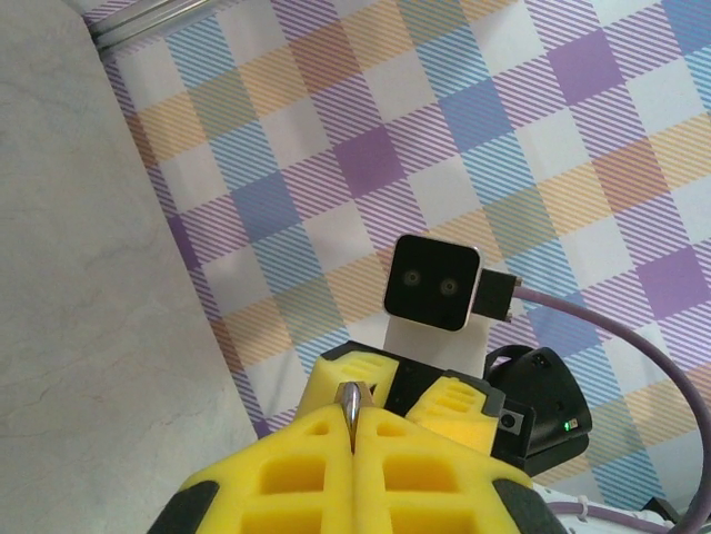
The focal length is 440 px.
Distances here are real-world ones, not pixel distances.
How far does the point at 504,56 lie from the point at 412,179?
232mm

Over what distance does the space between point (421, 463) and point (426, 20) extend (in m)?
0.73

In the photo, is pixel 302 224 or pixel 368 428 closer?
pixel 368 428

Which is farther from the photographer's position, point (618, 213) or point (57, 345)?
point (618, 213)

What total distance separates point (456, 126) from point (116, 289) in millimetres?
517

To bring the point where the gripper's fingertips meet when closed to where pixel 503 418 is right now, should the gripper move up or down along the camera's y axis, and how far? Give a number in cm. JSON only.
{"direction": "down", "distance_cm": 3.4}

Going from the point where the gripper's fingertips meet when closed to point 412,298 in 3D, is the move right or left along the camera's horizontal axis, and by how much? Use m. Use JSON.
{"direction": "right", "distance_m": 0.030}

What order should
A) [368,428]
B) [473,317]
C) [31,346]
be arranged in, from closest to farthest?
[368,428], [473,317], [31,346]

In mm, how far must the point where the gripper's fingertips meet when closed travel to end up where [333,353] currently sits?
83

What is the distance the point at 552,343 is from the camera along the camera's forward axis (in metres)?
0.67

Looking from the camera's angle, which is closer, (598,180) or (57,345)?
(57,345)

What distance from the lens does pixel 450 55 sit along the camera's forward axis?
0.66m

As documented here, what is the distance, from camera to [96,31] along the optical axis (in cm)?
65.3

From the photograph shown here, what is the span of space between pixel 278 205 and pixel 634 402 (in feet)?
2.06

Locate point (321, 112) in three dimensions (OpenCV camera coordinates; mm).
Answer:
(-43, -242, 678)

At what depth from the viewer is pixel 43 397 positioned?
294mm

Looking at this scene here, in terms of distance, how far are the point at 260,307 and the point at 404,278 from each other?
1.666 ft

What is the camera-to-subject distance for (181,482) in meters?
0.40

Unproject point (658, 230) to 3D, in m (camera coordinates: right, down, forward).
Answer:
(0.465, -0.057, 0.650)

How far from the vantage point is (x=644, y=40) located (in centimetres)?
64.3

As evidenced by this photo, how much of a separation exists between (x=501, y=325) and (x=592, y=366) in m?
0.15

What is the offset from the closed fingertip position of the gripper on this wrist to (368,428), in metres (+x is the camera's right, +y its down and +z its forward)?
(0.003, -0.006, -0.013)

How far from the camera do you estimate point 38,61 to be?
0.45 metres

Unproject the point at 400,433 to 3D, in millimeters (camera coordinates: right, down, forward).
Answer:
(9, 30, 79)

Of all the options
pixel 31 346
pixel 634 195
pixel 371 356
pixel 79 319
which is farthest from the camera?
pixel 634 195

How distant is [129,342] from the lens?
41.0 centimetres

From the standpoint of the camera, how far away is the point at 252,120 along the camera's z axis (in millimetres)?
684
